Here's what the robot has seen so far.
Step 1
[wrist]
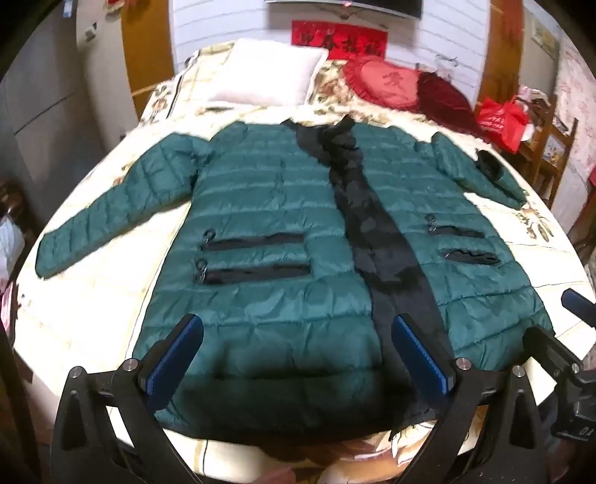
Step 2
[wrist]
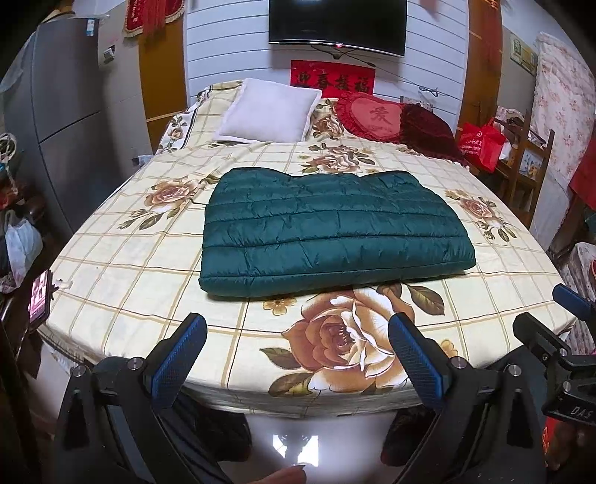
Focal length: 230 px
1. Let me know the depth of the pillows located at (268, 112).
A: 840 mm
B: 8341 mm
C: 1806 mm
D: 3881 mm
A
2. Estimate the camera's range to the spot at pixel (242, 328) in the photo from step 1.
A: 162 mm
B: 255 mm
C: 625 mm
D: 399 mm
A
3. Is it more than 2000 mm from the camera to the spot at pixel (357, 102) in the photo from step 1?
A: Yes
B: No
B
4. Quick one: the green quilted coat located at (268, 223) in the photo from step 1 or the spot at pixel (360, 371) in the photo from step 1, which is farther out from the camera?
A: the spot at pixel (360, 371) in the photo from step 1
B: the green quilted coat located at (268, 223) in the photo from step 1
B
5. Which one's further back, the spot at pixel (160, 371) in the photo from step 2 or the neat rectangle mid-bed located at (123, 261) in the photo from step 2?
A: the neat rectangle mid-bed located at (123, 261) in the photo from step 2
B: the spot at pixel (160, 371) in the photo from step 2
A
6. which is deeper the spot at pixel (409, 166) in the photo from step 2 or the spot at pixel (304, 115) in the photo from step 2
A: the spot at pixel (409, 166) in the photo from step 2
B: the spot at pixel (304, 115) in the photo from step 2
B
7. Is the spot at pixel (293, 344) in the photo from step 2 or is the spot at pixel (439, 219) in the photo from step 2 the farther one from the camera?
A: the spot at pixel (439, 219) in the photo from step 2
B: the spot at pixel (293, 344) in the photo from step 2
A
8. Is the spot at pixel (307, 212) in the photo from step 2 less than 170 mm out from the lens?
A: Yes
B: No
B
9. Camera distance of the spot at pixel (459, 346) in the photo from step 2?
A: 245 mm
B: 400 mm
A
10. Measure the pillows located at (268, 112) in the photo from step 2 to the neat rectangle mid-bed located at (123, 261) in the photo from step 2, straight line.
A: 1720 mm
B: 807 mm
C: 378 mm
B
